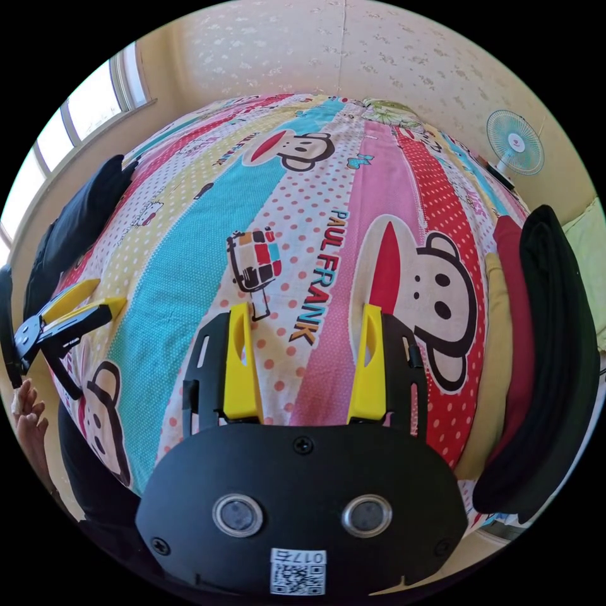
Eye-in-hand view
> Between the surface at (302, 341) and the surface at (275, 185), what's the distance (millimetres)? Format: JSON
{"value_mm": 306}
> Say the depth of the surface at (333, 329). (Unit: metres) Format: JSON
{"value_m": 0.211}
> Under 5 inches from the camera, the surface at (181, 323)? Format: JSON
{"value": false}
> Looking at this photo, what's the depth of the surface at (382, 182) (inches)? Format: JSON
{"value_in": 12.4}
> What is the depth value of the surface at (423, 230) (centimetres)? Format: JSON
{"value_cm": 26.5}
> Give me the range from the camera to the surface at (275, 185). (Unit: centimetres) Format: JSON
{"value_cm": 30.4}
